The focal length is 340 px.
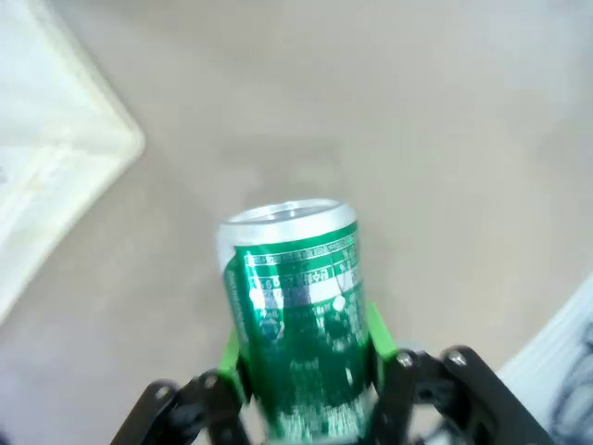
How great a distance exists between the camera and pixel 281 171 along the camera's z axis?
0.772 ft

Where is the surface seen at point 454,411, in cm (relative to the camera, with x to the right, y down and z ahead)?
(5.4, 6.0, 9.1)

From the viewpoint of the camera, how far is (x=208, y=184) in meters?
0.228

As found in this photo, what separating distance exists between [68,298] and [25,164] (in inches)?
4.27

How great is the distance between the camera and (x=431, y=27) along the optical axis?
24.0cm

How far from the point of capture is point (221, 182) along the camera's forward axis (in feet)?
0.752

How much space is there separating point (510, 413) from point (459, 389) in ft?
0.068

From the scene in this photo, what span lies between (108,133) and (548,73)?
17.09 inches

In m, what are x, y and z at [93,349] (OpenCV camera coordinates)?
(-0.156, 0.094, 0.221)

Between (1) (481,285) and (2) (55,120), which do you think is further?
(1) (481,285)

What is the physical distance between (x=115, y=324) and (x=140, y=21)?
232mm

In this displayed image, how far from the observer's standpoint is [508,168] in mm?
267

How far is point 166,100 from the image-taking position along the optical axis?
21.6cm

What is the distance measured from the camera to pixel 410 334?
0.264 metres

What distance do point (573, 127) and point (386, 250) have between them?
0.291 m

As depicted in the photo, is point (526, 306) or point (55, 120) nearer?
point (55, 120)

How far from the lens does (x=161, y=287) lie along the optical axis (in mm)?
228

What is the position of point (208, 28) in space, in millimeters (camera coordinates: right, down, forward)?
(-63, -151, 215)

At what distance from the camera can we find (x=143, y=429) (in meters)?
0.079

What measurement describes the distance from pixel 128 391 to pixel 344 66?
1.005 feet
